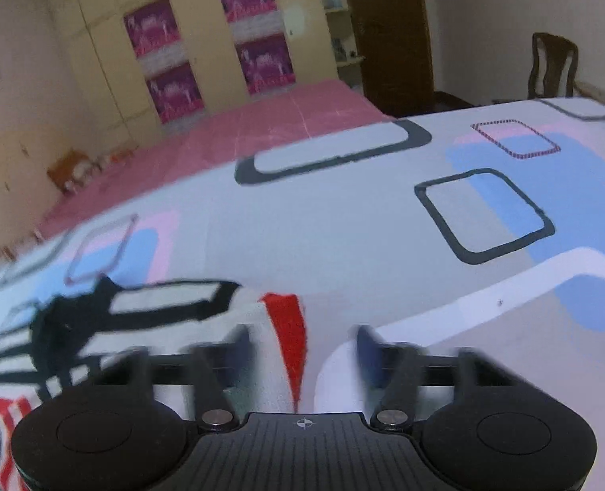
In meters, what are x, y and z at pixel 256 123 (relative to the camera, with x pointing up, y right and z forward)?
(0.576, -0.216, 1.315)

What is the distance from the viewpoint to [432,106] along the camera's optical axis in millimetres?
2428

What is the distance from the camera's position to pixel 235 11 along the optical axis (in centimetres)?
164.6

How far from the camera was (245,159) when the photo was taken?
40.7 centimetres

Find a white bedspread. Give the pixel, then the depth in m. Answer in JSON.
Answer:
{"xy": [345, 231], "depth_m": 0.237}

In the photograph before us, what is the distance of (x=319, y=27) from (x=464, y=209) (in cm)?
231.3

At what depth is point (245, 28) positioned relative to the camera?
5.756 ft

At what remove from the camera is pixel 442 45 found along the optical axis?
2231 millimetres

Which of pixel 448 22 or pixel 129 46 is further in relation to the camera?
pixel 448 22

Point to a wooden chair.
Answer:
[552,68]

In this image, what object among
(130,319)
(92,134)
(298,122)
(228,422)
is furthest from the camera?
(92,134)

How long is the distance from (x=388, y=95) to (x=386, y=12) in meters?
0.871

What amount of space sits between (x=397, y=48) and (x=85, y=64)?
2.733m

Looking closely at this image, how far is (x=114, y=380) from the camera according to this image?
0.224 ft

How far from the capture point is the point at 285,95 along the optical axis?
1655 millimetres

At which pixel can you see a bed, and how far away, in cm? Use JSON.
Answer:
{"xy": [265, 116], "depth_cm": 137.5}

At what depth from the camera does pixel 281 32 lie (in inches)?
71.70

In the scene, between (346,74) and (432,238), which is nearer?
(432,238)

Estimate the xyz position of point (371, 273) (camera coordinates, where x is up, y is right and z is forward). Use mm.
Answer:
(-19, 47, 198)

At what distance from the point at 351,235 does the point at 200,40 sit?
7.487 feet
